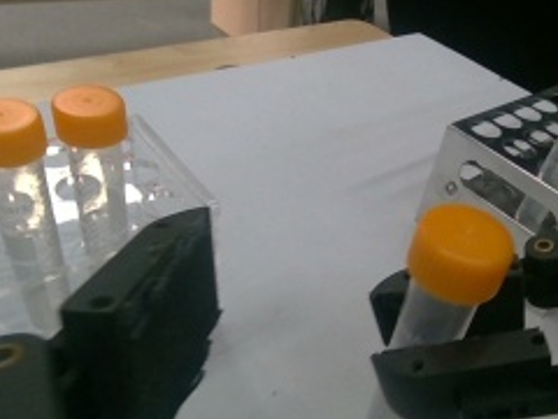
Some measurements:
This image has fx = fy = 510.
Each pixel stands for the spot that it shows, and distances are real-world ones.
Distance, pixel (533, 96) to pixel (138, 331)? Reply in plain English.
A string stretched from pixel (533, 96) to pixel (138, 331) would measure 0.333 metres.
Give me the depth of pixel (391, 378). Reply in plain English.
From the viewpoint of this photo, pixel (391, 378) is 0.111 metres away.
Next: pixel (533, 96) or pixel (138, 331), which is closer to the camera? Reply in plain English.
Pixel (533, 96) and pixel (138, 331) differ in depth, and the closer of them is pixel (138, 331).
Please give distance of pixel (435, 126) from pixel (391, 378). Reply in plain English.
The direct distance between pixel (435, 126) and pixel (391, 378) works out to 0.358 metres.
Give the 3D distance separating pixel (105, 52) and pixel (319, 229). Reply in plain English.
Straight-line distance, pixel (105, 52) to pixel (319, 229): 1.918 metres.
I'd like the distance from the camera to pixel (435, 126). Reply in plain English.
The distance from the camera to pixel (435, 126) is 0.433 metres.
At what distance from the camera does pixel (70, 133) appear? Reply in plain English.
The distance from the camera to pixel (70, 133) comes out to 0.163 metres.
